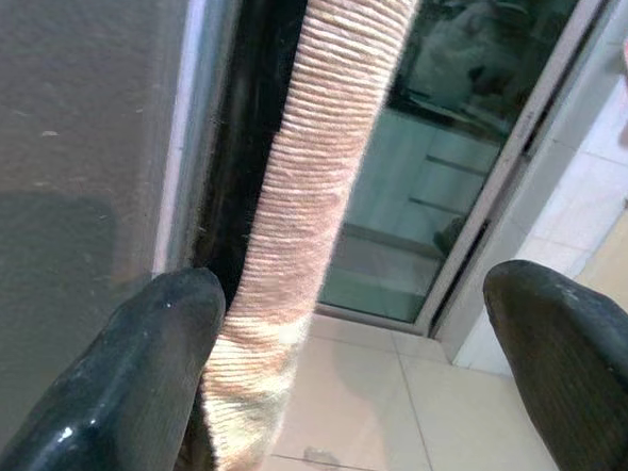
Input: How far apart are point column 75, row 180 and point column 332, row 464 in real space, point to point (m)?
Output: 1.019 m
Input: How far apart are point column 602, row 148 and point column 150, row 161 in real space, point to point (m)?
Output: 1.224 m
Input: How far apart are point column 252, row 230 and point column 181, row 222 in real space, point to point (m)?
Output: 0.020 m
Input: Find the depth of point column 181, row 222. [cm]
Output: 10.7 cm
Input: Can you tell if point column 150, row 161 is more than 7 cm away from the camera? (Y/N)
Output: Y
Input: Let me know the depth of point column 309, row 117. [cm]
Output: 8.9 cm
